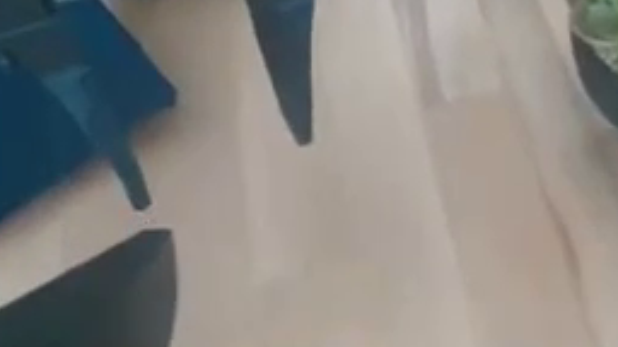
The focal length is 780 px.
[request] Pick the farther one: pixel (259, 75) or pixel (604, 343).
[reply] Pixel (259, 75), I'd say.
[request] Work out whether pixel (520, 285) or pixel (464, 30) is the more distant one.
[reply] Pixel (464, 30) is further away.
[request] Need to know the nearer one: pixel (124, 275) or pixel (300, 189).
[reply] Pixel (124, 275), it seems.
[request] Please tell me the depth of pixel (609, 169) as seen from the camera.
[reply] Somewhere near 14.1 inches.
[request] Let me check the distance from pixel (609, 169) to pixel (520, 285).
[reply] 2.9 inches
